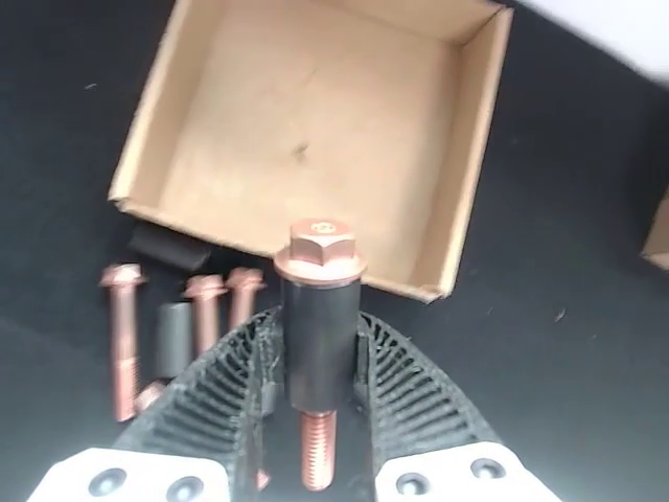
How much more remote from the camera is the surface at (258, 97) than the surface at (468, 429)? In centimeters, please. -> 18.7
Please compute the straight-line distance between the surface at (258, 97) and the surface at (468, 429). In centimeters, please. -> 23.0
Estimate how far the surface at (617, 89) lies from the surface at (461, 210) in the physical scene. In centimeters, please. -> 15.6
How far does the camera sit from the surface at (325, 346)? In centimeters, please. -> 11.8
The surface at (68, 413): less than 38 centimetres from camera? Reply YES or NO. -> YES
Find the depth of the surface at (617, 89). In centimeters, please. -> 30.2
In terms of depth, which comes first from the camera: the surface at (50, 484) or the surface at (461, 210)? -> surface at (50, 484)
Say how far the surface at (68, 413) is from the surface at (325, 346). In centimeters, please. -> 19.4
